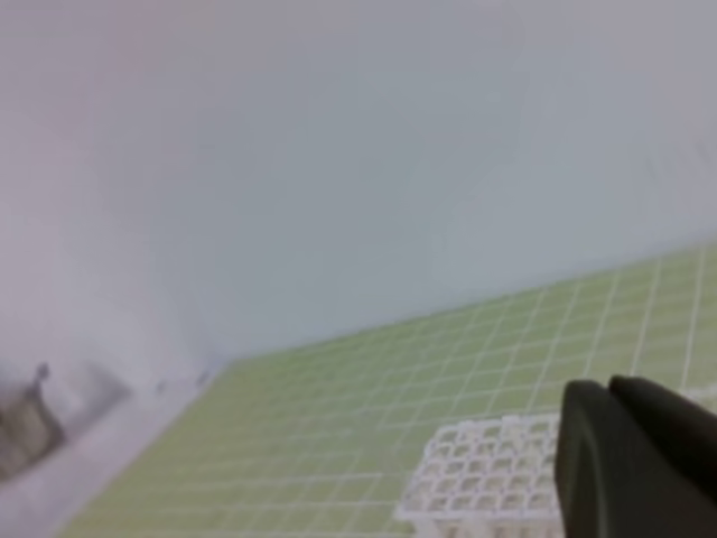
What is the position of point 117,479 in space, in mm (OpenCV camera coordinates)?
(-352, 293, 1054)

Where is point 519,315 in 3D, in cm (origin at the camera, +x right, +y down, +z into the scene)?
(21.3, 3.4, 84.1)

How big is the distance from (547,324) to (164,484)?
552 mm

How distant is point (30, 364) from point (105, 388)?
0.772 ft

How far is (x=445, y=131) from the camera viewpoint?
83.6 cm

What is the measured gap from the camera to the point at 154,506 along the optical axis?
0.89 metres

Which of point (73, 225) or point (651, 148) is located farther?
point (73, 225)

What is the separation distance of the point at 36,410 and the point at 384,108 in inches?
39.55

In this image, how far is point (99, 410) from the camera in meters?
1.49

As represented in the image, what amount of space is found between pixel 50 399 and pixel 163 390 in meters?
0.45

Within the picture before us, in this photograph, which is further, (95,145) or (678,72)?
(95,145)

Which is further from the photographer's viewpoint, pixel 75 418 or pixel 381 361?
pixel 75 418

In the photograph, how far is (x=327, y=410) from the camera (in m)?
0.88

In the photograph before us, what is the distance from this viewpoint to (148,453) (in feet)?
3.55

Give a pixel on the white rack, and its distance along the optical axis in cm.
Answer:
(482, 475), 49.8 cm

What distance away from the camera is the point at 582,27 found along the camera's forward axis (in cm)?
70.6

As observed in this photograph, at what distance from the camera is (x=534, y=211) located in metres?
0.84

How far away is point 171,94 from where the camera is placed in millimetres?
1007
